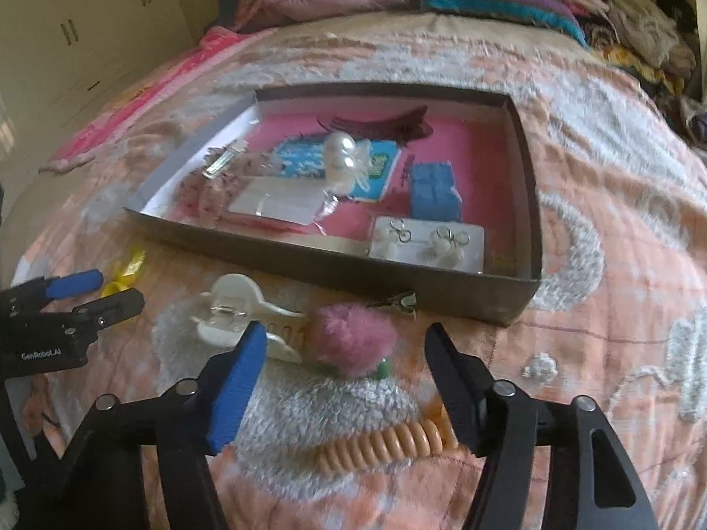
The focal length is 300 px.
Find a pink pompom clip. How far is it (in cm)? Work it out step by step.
Location: (353, 338)
Edges: (338, 372), (361, 304)
Size in pixels = sqrt((361 - 338)^2 + (372 - 304)^2) = 72 px
True size: about 3.4 cm
Distance from the camera = focal length * true size / size in pixels = 300 * 3.4 / 72 = 14.2 cm
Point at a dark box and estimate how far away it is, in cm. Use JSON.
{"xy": [299, 264], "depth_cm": 15.9}
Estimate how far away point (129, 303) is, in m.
0.16
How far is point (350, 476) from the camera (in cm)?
11.3
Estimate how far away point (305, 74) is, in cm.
43.4
